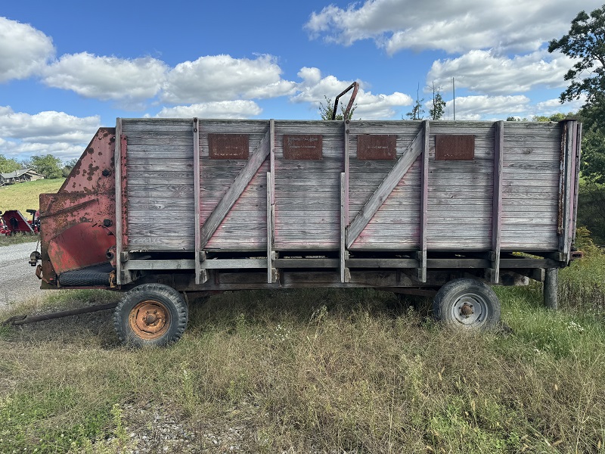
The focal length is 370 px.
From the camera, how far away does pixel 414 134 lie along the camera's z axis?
15.1 ft

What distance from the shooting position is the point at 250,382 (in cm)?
376

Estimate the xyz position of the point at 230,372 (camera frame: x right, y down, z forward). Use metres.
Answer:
(-0.75, 1.51, 3.86)

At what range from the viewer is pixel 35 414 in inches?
127

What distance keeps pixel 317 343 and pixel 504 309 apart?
3.21 metres

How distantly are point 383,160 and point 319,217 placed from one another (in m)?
1.07

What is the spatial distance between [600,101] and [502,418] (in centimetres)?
1861

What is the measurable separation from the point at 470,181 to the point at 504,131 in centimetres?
72

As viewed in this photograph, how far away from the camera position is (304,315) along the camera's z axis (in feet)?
18.2

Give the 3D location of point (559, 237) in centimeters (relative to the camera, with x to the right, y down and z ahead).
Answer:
(322, 14, 468)

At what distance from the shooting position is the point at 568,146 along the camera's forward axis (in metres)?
4.54

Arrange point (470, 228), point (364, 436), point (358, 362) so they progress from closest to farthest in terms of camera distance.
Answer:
point (364, 436), point (358, 362), point (470, 228)

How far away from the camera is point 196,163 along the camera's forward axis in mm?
4500

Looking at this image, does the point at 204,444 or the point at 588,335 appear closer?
the point at 204,444

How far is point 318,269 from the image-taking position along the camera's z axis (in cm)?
520

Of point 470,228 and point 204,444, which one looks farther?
point 470,228

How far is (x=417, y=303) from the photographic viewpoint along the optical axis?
579 centimetres

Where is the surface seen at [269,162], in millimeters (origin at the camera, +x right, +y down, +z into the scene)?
(-402, -791, 4566)

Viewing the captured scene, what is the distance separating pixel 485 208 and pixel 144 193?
167 inches

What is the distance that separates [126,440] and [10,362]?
244cm

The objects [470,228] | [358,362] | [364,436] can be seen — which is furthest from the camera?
[470,228]

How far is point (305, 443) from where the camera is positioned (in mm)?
2955

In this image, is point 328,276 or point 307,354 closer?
point 307,354
